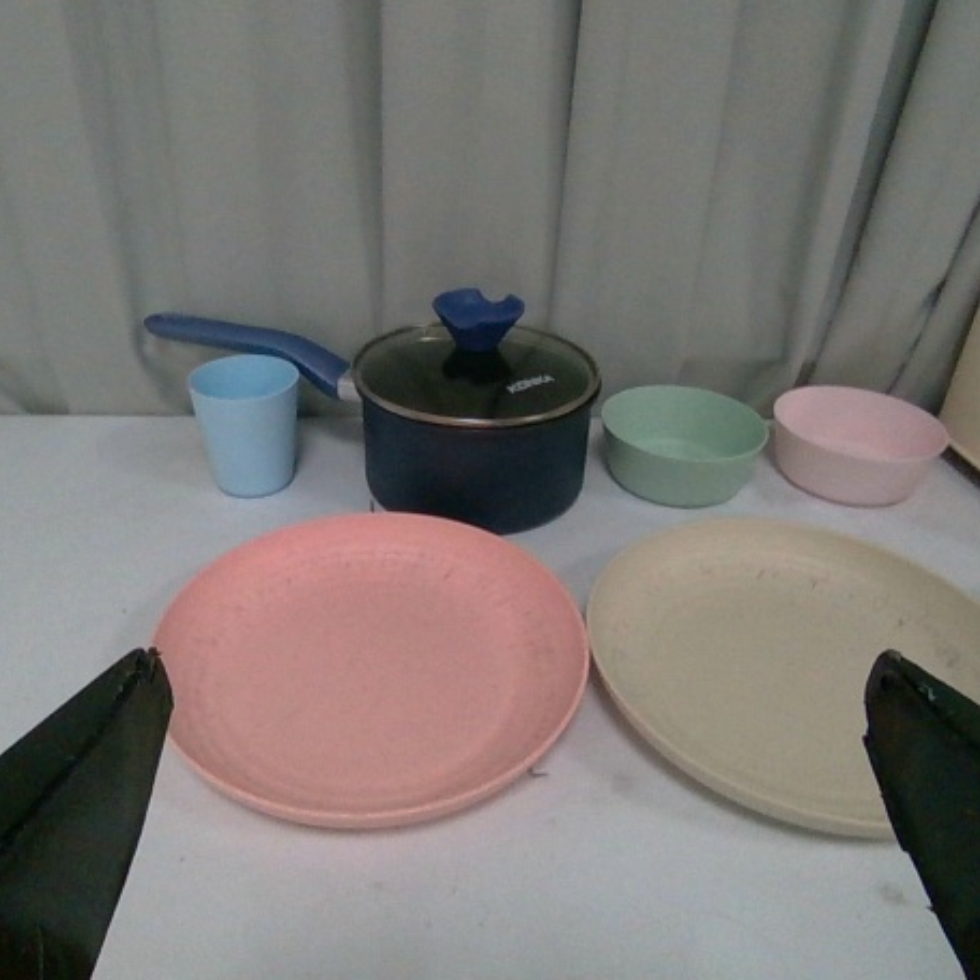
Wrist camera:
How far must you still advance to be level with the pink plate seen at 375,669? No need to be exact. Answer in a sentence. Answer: Moving straight along its axis, the tool tip reaches the level of the pink plate seen at 375,669 after 278 mm.
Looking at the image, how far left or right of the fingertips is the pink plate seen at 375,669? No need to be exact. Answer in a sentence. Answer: Compared with the fingertips, the pink plate seen at 375,669 sits off to the side by 34 mm left.
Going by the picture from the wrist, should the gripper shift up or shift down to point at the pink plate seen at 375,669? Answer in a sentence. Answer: Per the wrist feed, pointing the jaws at the pink plate seen at 375,669 needs a move down.
